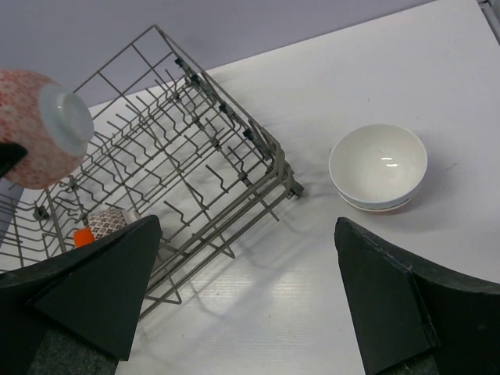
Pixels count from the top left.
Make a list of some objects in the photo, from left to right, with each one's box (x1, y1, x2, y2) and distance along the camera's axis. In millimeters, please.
1. metal wire dish rack: [0, 25, 303, 318]; 633 mm
2. white bowl: [329, 124, 427, 211]; 450 mm

